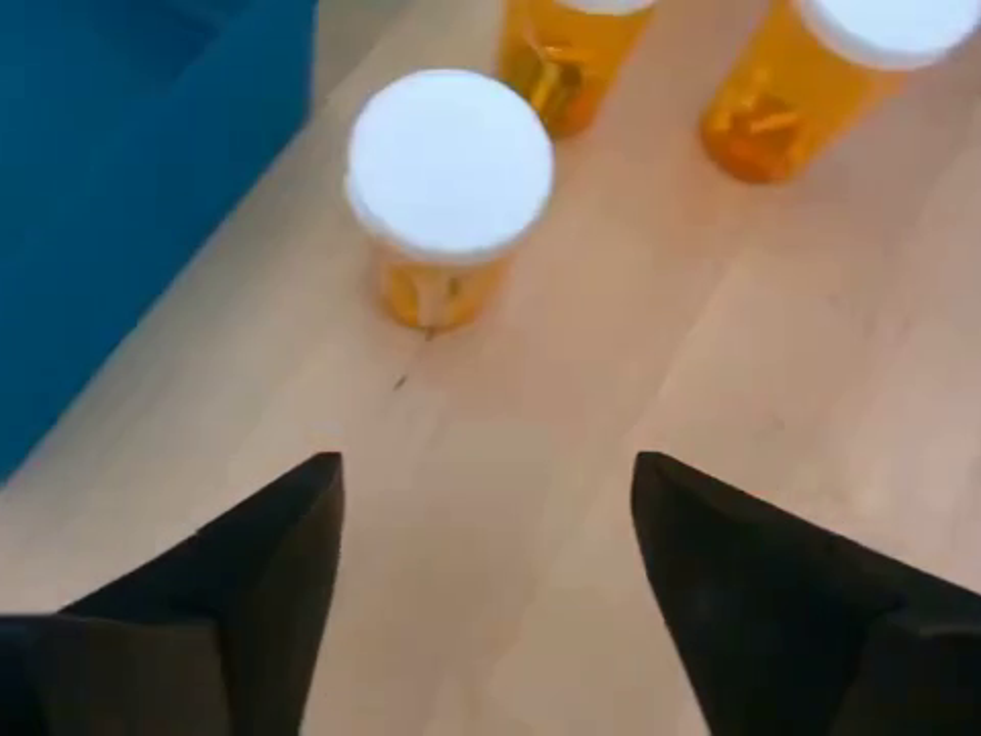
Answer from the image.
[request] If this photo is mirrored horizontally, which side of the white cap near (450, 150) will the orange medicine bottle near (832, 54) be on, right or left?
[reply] Left.
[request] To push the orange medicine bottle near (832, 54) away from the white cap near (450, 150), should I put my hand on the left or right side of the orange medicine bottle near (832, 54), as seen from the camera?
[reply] Left.
